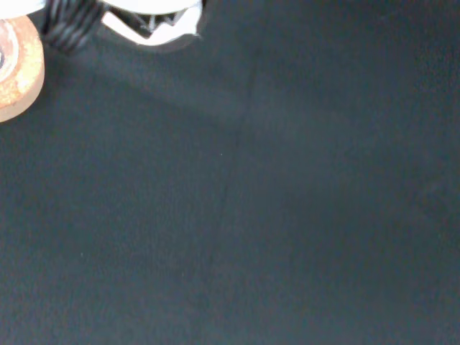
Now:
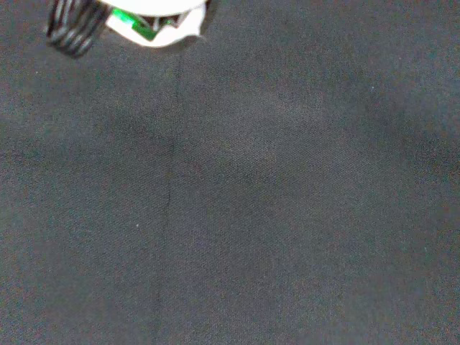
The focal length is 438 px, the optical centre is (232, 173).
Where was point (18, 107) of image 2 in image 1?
[175, 74]
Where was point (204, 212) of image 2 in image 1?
[253, 153]
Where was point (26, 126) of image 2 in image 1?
[178, 86]
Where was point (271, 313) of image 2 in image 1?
[273, 206]
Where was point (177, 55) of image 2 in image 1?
[255, 66]
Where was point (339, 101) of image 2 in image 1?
[326, 114]
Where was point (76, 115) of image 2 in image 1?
[202, 86]
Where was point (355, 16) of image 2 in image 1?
[346, 68]
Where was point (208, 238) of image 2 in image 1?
[253, 166]
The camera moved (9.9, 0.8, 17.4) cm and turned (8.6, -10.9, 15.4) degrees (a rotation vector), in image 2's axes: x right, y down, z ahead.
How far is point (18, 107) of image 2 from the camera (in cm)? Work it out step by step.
Same point in image 1: (175, 74)
Lens distortion: small
With the camera's turn undone = (175, 74) rotated by (-8.6, 10.9, -15.4) degrees = (243, 148)
Parallax in x = 243 − 18 = 225 px
Pixels from centre = 243 − 232 = 11 px
Depth = (focal length × move right − pixels from centre × move ahead) / parallax = (438 × 9.9 − 11 × 17.4) / 225 = (4336.2 − 191.4) / 225 = 4144.8 / 225 = 18.4 cm
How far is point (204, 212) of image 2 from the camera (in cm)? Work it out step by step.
Same point in image 1: (253, 153)
Lens distortion: small
With the camera's turn undone = (253, 153) rotated by (-8.6, 10.9, -15.4) degrees = (340, 202)
Parallax in x = 340 − 204 = 136 px
Pixels from centre = 340 − 232 = 108 px
Depth = (focal length × move right − pixels from centre × move ahead) / parallax = (438 × 9.9 − 108 × 17.4) / 136 = (4336.2 − 1879.2) / 136 = 2457 / 136 = 18.1 cm
